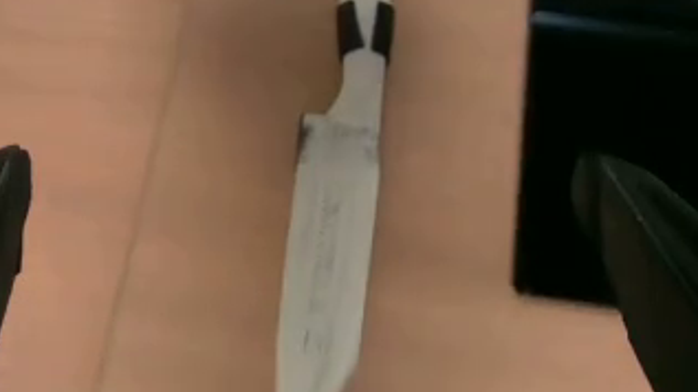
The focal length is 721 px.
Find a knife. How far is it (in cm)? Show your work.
Location: (329, 269)
Opposite edges: (295, 179), (376, 189)
Apparent size = sqrt((376 - 295)^2 + (189 - 179)^2) = 82 px
Physical size ≈ 4.5 cm
Distance = focal length * physical size / apparent size = 721 * 4.5 / 82 = 39.6 cm
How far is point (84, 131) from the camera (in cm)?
42.1
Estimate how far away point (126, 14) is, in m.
0.45
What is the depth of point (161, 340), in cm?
37.6
